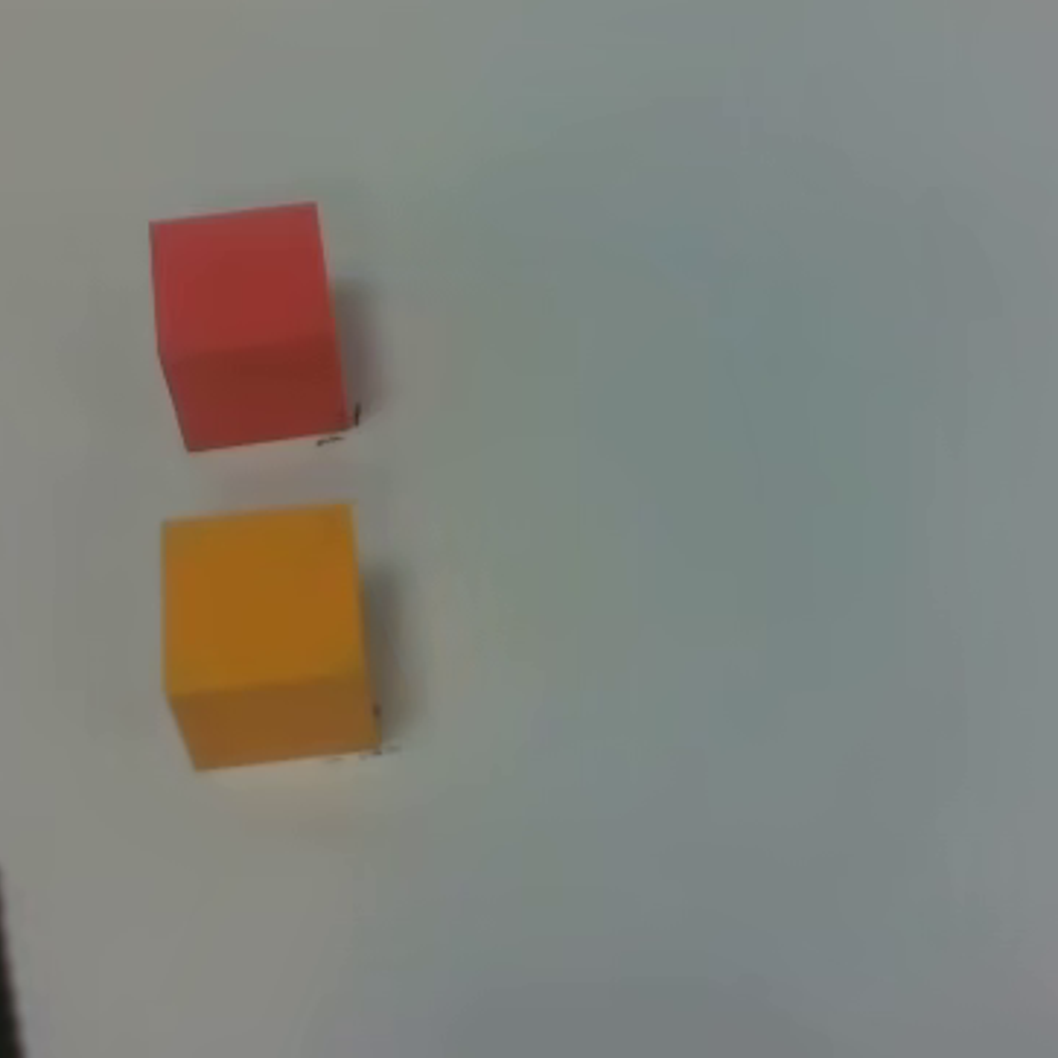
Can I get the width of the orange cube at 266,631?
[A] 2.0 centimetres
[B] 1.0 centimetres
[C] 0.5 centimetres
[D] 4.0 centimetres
[D]
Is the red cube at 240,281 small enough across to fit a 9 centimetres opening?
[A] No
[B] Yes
[B]
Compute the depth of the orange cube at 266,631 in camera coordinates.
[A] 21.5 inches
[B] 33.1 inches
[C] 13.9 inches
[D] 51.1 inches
[C]
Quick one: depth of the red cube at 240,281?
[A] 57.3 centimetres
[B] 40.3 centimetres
[B]
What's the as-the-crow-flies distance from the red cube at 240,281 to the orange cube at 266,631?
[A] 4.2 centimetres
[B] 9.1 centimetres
[B]
